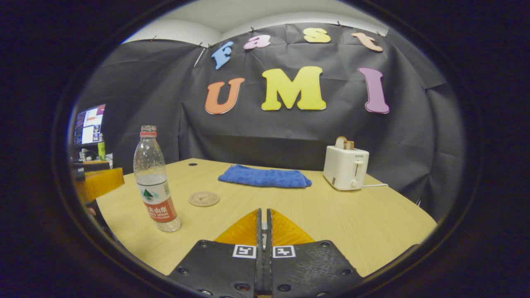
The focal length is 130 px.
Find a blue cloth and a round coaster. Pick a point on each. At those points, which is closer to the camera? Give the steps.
Blue cloth: pixel (269, 178), depth ≈ 49.6 cm
Round coaster: pixel (203, 199), depth ≈ 31.7 cm
Depths: 31.7 < 49.6
Closer: round coaster
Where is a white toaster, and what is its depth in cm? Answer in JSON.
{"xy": [346, 162], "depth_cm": 38.3}
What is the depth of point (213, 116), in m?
0.837
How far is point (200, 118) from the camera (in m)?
0.864
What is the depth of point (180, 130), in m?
0.903
